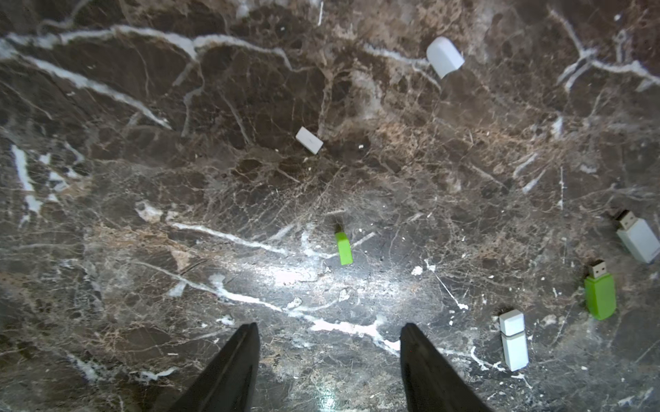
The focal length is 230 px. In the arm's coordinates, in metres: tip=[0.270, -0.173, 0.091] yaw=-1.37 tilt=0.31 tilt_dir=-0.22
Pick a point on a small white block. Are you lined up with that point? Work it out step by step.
Small white block: pixel (306, 138)
Going straight down, the gripper lands at: (313, 255)
Error right in the picture ≈ -0.004 m
Error up in the picture ≈ 0.079 m
Picture right, in the arm's axes = (cos(yaw), sin(yaw)) = (cos(-1.37), sin(-1.37)) = (0.199, -0.980)
Picture up, in the arm's axes = (-sin(yaw), cos(yaw)) = (0.980, 0.199)
Move = error right * picture right + error up * picture up = -0.004 * (0.199, -0.980) + 0.079 * (0.980, 0.199) = (0.077, 0.020) m
New position = tip + move = (0.270, -0.173) + (0.077, 0.020) = (0.347, -0.153) m
Distance to move = sqrt(0.077^2 + 0.020^2) = 0.080 m
Lined up (within 0.02 m)? 0.080 >= 0.02, so no
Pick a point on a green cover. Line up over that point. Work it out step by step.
Green cover: pixel (599, 286)
Going straight down, the gripper lands at: (313, 255)
Error right in the picture ≈ 0.251 m
Error up in the picture ≈ -0.038 m
Picture right, in the arm's axes = (cos(yaw), sin(yaw)) = (cos(-1.37), sin(-1.37)) = (0.199, -0.980)
Picture up, in the arm's axes = (-sin(yaw), cos(yaw)) = (0.980, 0.199)
Move = error right * picture right + error up * picture up = 0.251 * (0.199, -0.980) + (-0.038) * (0.980, 0.199) = (0.013, -0.254) m
New position = tip + move = (0.270, -0.173) + (0.013, -0.254) = (0.283, -0.427) m
Distance to move = sqrt(0.013^2 + (-0.254)^2) = 0.254 m
Already lined up (within 0.02 m)? 0.254 >= 0.02, so no
